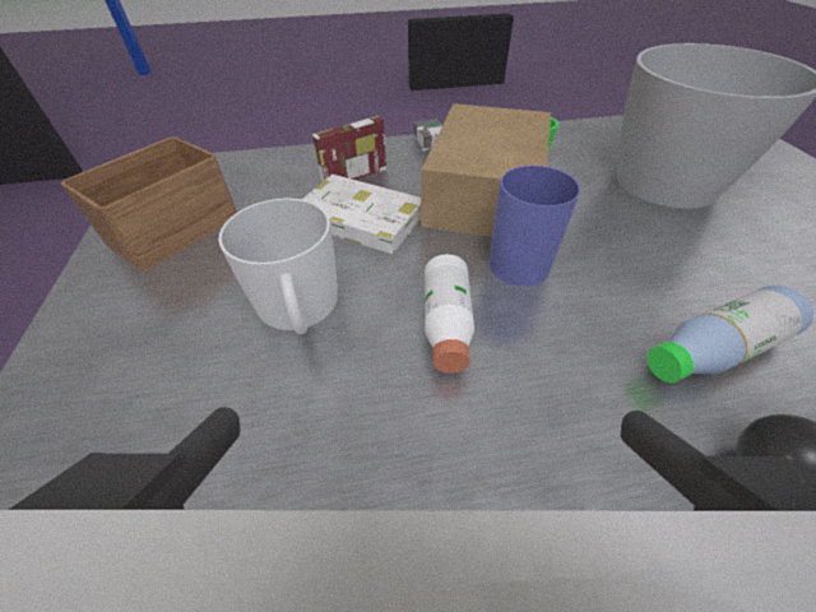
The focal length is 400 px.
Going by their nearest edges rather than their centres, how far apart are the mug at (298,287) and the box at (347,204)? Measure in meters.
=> 0.061m
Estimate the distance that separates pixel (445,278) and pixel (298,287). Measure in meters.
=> 0.129m
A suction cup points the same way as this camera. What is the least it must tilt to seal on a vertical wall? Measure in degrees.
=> 47 degrees
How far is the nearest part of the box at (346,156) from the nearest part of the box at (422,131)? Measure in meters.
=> 0.077m
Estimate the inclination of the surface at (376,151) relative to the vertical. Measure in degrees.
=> 0 degrees
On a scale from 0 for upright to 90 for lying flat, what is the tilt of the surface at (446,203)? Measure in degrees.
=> 0 degrees
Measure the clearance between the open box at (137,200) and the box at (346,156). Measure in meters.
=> 0.118m
